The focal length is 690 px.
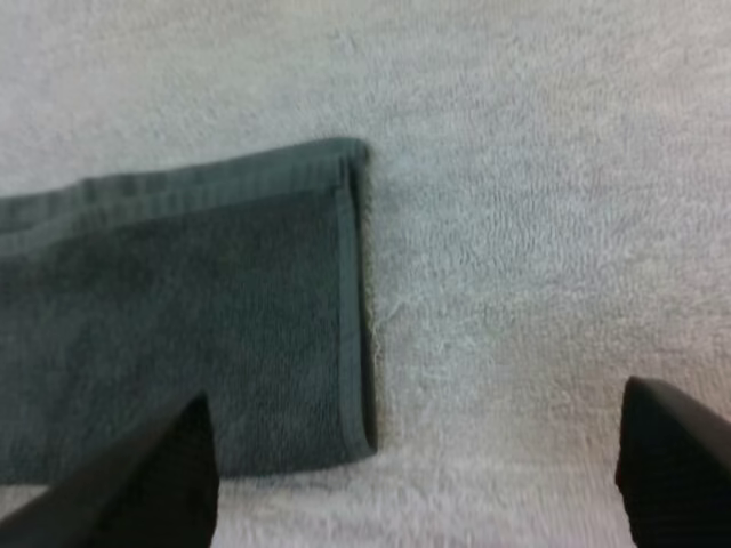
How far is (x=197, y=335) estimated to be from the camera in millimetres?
314

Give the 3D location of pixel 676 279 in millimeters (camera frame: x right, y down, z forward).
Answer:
(109, -2, 253)

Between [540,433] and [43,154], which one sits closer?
[540,433]

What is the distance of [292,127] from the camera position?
0.332m

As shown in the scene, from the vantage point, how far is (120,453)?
8.8 cm

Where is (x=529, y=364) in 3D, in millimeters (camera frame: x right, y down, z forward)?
(59, 30, 263)

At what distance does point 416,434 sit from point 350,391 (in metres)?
0.033

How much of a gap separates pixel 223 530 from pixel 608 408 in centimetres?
16.2

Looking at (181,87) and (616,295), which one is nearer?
(616,295)

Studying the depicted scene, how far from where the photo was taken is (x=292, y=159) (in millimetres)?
325

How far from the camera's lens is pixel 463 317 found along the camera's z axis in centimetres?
27.7

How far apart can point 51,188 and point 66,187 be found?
0.010 metres

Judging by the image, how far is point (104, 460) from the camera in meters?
0.086

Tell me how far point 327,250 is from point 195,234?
2.75 inches

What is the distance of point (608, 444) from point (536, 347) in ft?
0.139

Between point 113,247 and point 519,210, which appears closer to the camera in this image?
point 519,210

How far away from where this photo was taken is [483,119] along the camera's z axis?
297 mm

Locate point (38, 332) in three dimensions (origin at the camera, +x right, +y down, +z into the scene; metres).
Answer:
(-0.167, 0.024, 0.350)

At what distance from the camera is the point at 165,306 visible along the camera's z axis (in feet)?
1.063

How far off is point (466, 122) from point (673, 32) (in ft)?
0.287

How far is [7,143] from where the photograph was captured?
0.398 m
